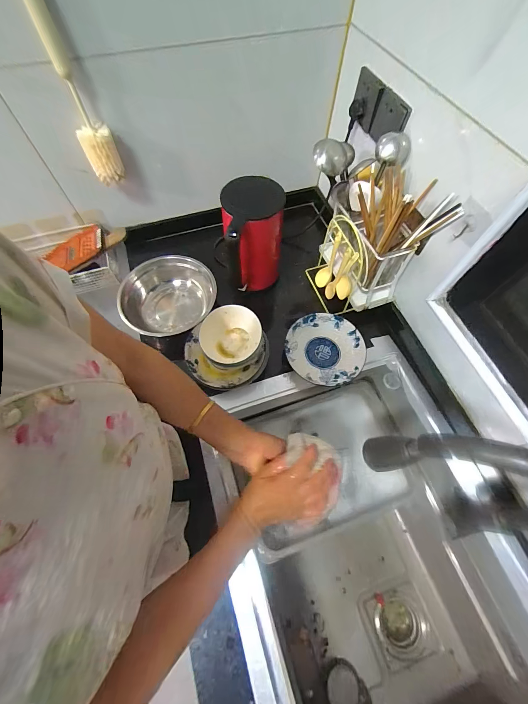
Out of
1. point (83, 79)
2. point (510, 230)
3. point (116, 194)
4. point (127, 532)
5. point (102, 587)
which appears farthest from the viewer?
point (116, 194)

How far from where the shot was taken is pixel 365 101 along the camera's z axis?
1.827ft

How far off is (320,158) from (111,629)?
2.195ft

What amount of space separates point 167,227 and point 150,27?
43.4cm

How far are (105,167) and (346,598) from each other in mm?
1071

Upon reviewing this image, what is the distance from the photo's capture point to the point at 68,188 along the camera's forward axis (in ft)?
2.17

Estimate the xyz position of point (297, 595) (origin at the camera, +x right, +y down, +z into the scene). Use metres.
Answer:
(0.073, 0.530, 0.698)

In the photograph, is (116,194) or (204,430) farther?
(116,194)

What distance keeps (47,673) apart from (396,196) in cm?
72.1

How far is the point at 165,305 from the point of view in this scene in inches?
33.38

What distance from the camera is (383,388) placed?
0.67 m

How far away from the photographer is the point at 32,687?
0.18m

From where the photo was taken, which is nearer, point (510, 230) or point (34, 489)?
point (34, 489)

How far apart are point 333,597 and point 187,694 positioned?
94.5 centimetres

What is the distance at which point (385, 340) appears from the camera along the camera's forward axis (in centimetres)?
71.4

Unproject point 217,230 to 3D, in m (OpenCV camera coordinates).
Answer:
(-0.144, -0.377, 0.875)

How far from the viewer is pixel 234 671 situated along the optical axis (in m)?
0.49

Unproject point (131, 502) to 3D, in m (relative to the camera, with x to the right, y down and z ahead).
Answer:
(-0.113, 0.126, 0.261)

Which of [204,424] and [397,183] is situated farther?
[397,183]

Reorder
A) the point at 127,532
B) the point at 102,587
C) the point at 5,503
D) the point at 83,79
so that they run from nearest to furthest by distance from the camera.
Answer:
the point at 5,503, the point at 102,587, the point at 127,532, the point at 83,79

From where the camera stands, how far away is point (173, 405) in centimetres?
42.1

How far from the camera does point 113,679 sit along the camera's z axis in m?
0.30

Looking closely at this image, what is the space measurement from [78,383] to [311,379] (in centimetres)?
50.1
